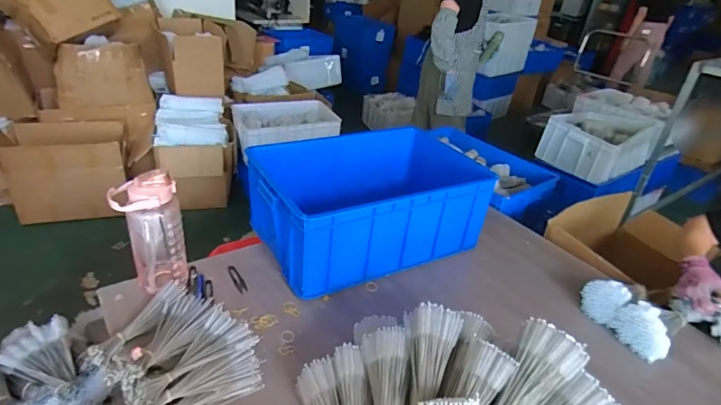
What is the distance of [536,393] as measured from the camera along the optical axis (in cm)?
69.2

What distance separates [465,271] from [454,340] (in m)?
0.463

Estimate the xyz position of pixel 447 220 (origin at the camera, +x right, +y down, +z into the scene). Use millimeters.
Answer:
(234, 48, 1188)

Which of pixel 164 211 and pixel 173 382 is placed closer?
pixel 173 382

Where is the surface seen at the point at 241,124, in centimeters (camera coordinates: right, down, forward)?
(-71.4, -47.0, 264.7)

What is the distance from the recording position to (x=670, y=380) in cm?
95.5

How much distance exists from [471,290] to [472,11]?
1797 mm

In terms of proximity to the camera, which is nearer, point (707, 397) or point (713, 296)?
point (707, 397)

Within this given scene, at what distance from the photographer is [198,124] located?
2387 mm

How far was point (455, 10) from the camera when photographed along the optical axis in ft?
7.730

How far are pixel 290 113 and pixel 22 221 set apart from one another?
4.984ft

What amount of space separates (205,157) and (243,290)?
5.159ft

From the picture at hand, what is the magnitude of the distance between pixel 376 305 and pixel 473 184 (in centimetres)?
40.6

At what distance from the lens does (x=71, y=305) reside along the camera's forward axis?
190.3cm

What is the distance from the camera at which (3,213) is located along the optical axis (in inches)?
85.98

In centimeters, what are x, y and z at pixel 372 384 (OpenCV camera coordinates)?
(2.0, 31.2, 75.4)

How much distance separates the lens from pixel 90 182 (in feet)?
7.276

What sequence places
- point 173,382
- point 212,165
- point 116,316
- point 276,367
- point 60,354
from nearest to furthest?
point 173,382, point 276,367, point 116,316, point 60,354, point 212,165

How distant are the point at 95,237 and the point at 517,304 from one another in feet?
6.124

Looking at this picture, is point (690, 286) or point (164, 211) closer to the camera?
point (164, 211)

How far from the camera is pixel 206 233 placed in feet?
8.734

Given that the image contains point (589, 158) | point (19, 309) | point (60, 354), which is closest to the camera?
point (60, 354)

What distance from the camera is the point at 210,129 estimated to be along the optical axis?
2425 mm
